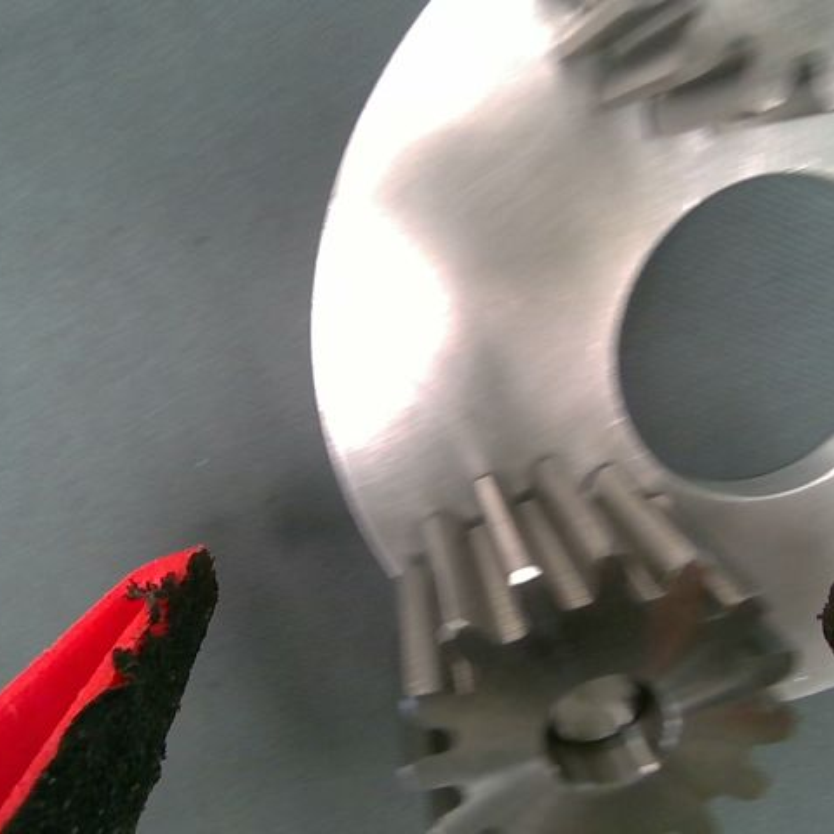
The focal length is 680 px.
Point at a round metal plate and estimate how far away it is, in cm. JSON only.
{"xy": [503, 207], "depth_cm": 9.4}
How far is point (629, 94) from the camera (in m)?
0.09
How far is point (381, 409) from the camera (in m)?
0.10
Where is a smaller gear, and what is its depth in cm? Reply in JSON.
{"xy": [711, 61], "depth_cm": 6.8}
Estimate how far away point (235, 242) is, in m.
0.10
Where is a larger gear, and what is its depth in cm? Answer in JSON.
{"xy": [588, 694], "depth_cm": 9.0}
